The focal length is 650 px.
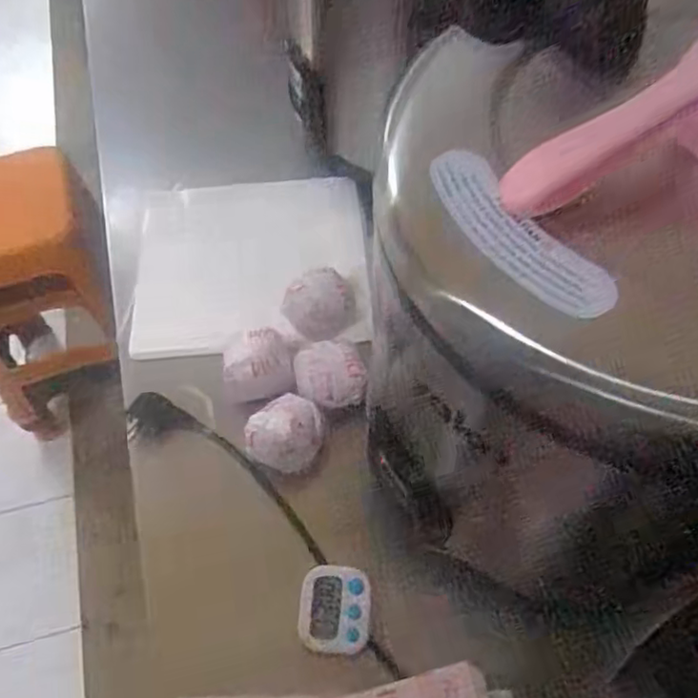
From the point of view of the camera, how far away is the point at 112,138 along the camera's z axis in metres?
1.27

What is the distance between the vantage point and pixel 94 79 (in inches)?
47.89

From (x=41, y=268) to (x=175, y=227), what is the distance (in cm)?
51.5

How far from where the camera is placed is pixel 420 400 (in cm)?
54.9

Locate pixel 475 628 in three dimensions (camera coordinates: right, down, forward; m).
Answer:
(0.107, 0.237, 0.547)

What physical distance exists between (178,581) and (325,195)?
51.1cm

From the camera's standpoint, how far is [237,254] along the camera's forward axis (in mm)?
900

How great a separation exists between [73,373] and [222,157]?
0.60 meters

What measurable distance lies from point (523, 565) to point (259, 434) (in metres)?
0.26

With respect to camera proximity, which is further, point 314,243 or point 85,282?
point 85,282

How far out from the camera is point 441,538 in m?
0.57

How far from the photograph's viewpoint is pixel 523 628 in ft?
1.75

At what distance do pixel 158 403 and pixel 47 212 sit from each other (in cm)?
79.0

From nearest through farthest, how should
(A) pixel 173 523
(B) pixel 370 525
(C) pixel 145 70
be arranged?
(B) pixel 370 525 < (A) pixel 173 523 < (C) pixel 145 70

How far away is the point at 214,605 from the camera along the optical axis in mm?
748

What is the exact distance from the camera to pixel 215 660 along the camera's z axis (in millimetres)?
742

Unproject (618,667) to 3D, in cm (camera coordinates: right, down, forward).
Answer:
(20.9, 24.7, 50.1)

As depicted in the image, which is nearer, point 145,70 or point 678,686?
point 678,686

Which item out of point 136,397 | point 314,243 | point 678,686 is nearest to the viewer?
point 678,686

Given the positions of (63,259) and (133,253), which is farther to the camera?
(63,259)

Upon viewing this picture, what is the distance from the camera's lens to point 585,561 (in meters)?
0.53

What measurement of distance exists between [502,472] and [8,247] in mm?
1125

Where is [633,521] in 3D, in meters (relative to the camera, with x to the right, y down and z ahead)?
(0.227, 0.137, 0.515)
